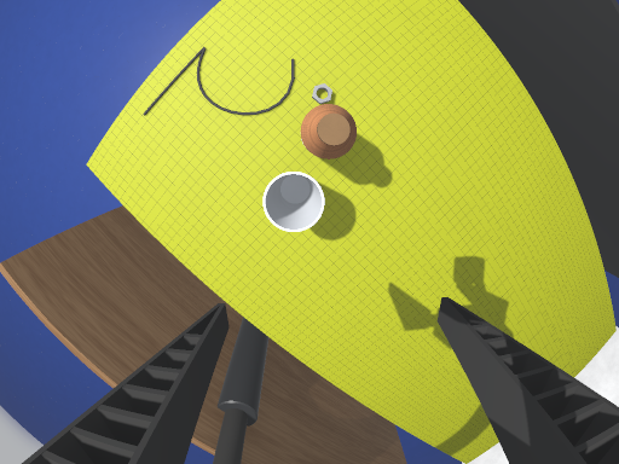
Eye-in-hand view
Q: whats the distance to the cup at 293,201 from the gripper fingers
Give it in cm. Digits only.
A: 32.6
Q: whats the distance to the bottle at 328,131 from the gripper fingers
Give it in cm. Digits only.
A: 18.6
Q: whats the distance to the nut at 322,87 from the gripper fingers
Give it in cm. Digits only.
A: 35.4
Q: whats the distance to the point at 376,134 from the gripper fingers
Give it in cm. Digits only.
A: 35.4
Q: whats the distance to the point at 359,32 from the gripper fingers
Give it in cm. Digits only.
A: 42.0
